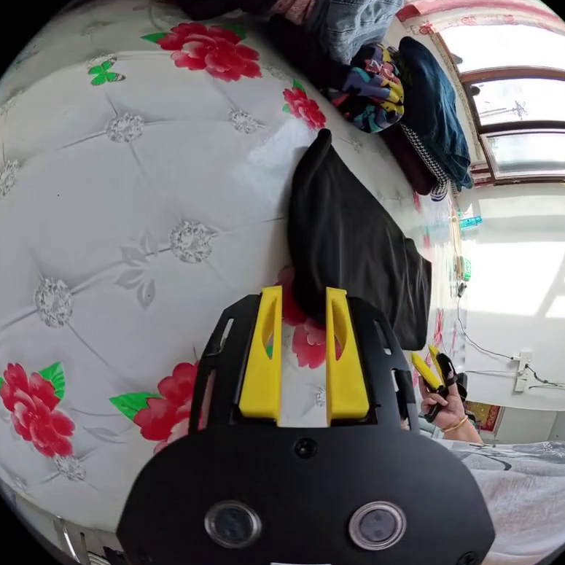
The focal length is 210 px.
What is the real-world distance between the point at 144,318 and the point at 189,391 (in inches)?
2.67

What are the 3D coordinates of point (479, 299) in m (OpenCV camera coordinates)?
(1.600, 0.131, 1.180)

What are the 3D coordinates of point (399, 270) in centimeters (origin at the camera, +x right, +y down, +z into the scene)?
(23.1, -2.5, 36.4)

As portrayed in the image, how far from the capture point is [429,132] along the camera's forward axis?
266 millimetres

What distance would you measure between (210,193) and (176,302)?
0.312 feet

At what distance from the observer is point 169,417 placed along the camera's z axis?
0.134 m

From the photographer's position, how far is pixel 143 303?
0.134m

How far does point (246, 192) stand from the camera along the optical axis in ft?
0.617

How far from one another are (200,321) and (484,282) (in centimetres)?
203.1

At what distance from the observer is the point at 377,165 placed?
0.366 metres

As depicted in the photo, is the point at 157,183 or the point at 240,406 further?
the point at 157,183

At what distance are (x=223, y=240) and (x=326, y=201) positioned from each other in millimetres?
130

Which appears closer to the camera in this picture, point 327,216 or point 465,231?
point 327,216

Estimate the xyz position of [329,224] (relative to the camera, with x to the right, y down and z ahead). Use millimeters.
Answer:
(53, -68, 228)

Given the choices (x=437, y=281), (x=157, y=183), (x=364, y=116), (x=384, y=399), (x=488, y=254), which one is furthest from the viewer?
(x=488, y=254)

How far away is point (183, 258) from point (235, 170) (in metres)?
0.096

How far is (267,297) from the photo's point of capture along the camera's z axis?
0.112 meters

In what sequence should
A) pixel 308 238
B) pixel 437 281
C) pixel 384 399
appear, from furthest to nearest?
pixel 437 281 > pixel 308 238 > pixel 384 399

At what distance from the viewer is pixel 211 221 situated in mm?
168

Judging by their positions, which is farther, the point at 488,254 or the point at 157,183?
the point at 488,254

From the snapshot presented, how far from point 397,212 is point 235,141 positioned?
39.4 cm

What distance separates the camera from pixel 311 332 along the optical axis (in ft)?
0.751

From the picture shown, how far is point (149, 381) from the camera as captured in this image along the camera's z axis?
0.428 feet
